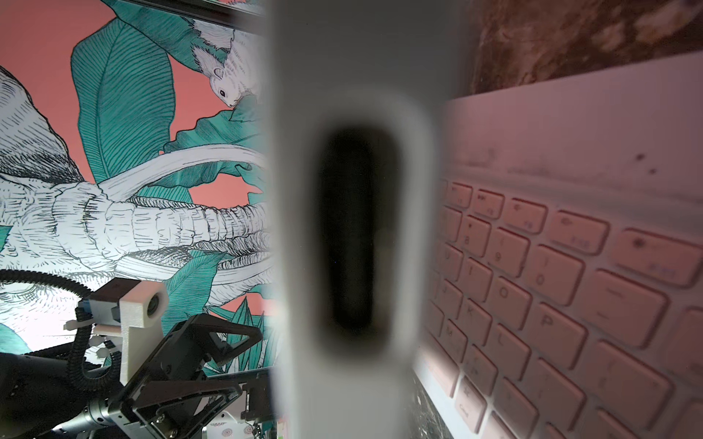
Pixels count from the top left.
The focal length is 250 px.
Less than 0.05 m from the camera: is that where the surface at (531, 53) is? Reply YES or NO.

NO.

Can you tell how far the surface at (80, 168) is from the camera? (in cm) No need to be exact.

Depth: 57 cm.

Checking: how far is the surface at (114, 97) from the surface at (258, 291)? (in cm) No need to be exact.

Straight line: 58 cm.

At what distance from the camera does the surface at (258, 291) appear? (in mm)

Approximately 797 mm.

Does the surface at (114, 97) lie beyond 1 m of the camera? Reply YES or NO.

NO.

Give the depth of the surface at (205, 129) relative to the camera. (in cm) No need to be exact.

63 cm, roughly.

